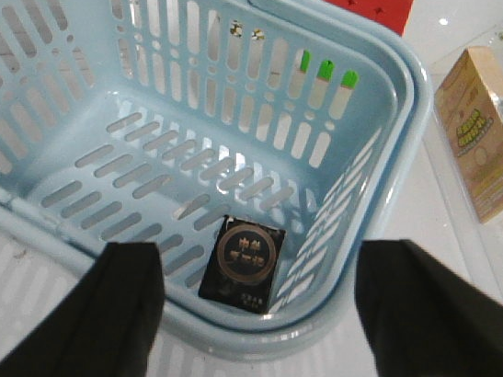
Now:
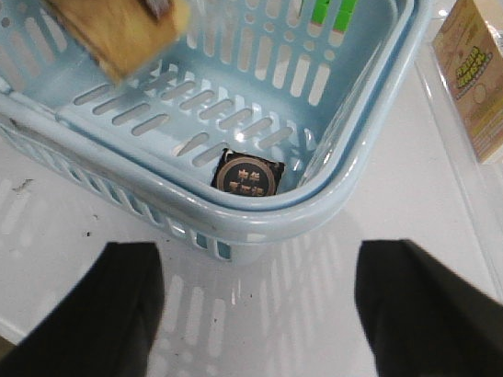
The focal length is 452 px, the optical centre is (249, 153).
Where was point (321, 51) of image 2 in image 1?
[321, 121]
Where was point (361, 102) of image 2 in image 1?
[361, 210]
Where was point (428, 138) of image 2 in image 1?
[429, 197]
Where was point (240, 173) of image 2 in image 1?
[241, 242]
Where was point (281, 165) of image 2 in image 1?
[282, 232]
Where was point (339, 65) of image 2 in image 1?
[340, 135]
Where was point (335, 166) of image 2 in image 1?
[334, 285]
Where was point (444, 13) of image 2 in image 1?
[445, 70]
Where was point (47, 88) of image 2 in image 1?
[49, 150]
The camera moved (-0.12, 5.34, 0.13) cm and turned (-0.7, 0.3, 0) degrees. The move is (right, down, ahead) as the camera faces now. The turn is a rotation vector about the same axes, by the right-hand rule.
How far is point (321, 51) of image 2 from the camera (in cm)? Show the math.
Match in image 1: (321, 121)
Lens distortion: small
With the camera's turn undone = (321, 121) rotated by (0.7, -0.3, 0) degrees = (319, 115)
Parallax in y = 115 - 51 = 64 px
Pixels from centre = 115 - 153 = -38 px
Depth = (focal length * move down - pixels from centre * move ahead) / parallax = (452 * 5.34 - (-38) * 0.13) / 64 = (2413.68 - (-4.94)) / 64 = 2418.62 / 64 = 37.8 cm
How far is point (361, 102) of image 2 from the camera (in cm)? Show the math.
Match in image 1: (361, 210)
Lens distortion: small
With the camera's turn undone = (361, 210) rotated by (0.7, -0.3, 0) degrees = (358, 204)
Parallax in y = 204 - 102 = 102 px
Pixels from centre = 204 - 153 = 51 px
Depth = (focal length * move down - pixels from centre * move ahead) / parallax = (452 * 5.34 - 51 * 0.13) / 102 = (2413.68 - 6.63) / 102 = 2407.05 / 102 = 23.6 cm
